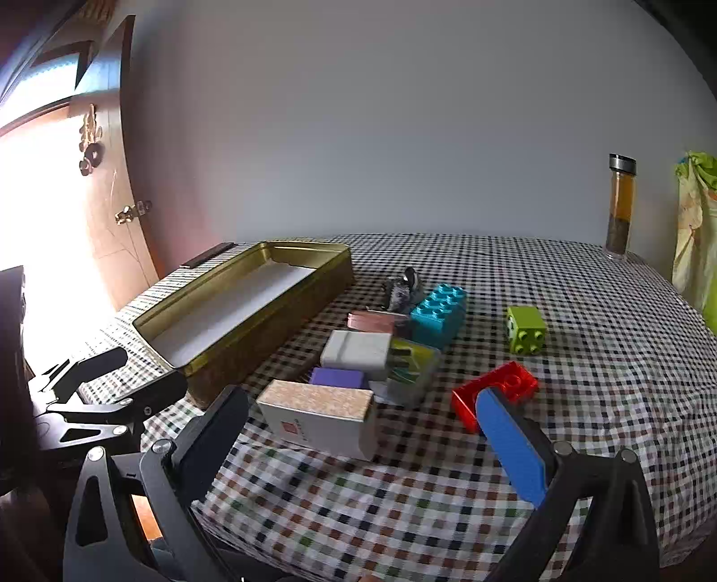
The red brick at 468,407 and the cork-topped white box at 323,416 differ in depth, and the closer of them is the cork-topped white box.
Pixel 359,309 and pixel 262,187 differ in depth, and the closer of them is pixel 359,309.
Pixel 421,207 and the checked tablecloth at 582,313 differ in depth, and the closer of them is the checked tablecloth at 582,313.
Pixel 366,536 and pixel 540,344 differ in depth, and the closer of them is pixel 366,536.
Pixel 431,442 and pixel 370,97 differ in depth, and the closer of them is pixel 431,442.
